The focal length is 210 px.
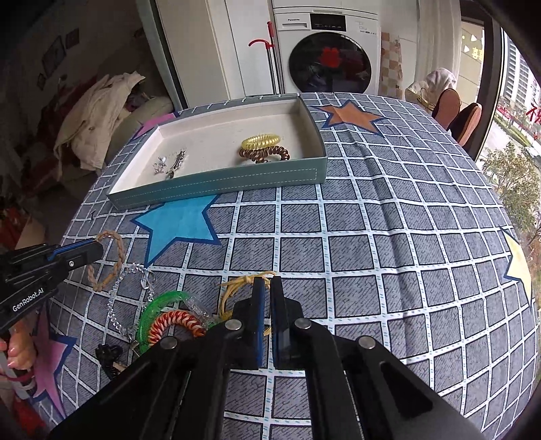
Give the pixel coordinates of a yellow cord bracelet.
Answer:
(237, 284)

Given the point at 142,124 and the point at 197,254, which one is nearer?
the point at 197,254

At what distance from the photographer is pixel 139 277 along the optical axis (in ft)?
0.606

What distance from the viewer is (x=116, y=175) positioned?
1.102ft

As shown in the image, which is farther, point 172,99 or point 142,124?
point 172,99

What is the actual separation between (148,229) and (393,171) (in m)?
0.309

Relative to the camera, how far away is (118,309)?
6.47 inches

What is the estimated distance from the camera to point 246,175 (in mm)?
212

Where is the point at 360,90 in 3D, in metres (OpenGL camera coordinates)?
(0.586, 0.860, -0.960)

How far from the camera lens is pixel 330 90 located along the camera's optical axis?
1.007 m

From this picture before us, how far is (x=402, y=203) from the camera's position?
0.188 m

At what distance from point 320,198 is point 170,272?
168 mm

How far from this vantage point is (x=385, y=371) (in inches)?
2.02

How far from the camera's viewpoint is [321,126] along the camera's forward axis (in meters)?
0.304

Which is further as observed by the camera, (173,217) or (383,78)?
(383,78)

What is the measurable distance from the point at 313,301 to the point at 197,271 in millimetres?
105

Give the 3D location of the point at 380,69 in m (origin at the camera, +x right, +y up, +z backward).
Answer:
(0.711, 0.992, -0.835)

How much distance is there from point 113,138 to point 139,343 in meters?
1.096
